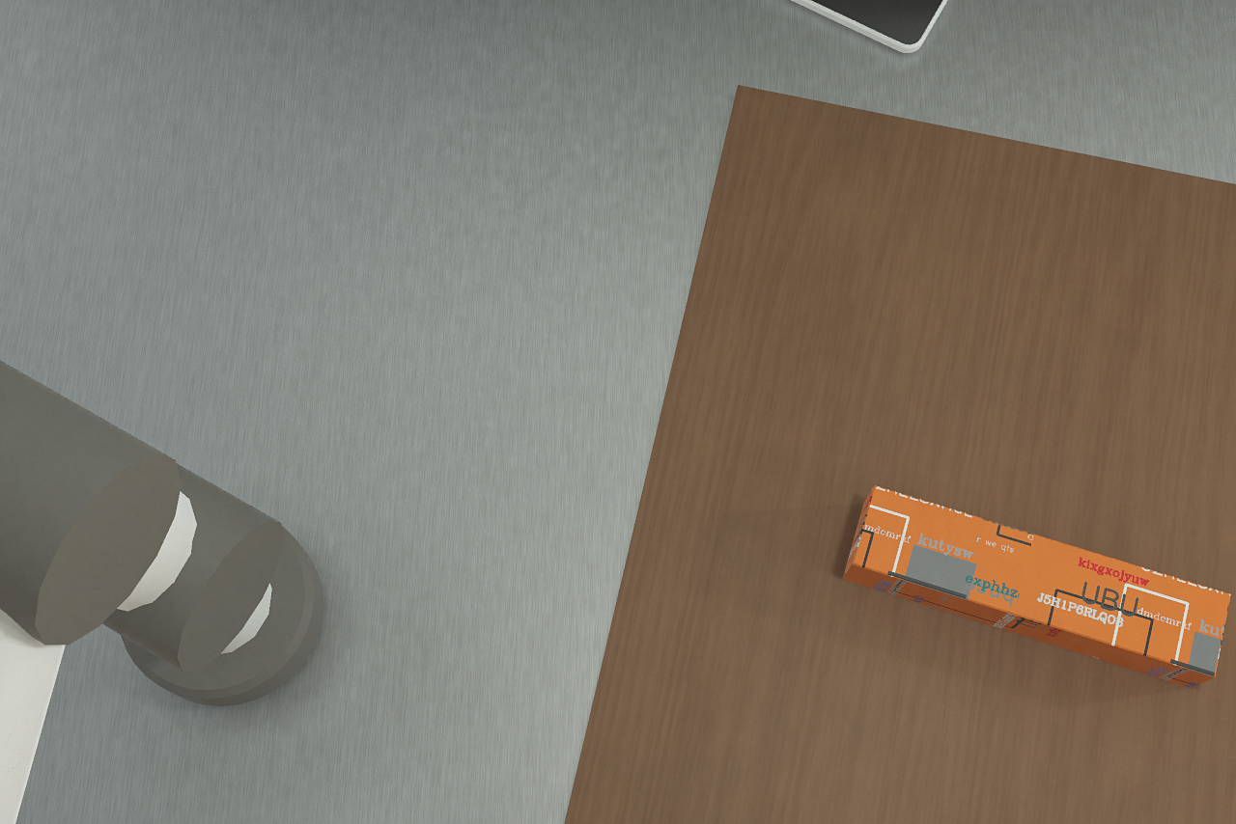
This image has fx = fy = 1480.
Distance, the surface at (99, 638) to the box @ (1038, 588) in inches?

~20.3 inches

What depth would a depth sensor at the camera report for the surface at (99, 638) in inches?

~32.4 inches

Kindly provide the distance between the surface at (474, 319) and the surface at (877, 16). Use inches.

~12.8 inches

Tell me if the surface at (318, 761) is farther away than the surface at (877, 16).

no

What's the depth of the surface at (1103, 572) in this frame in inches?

~31.3 inches

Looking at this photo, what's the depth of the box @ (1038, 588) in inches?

~31.2 inches

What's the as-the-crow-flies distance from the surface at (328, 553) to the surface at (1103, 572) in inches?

~16.8 inches

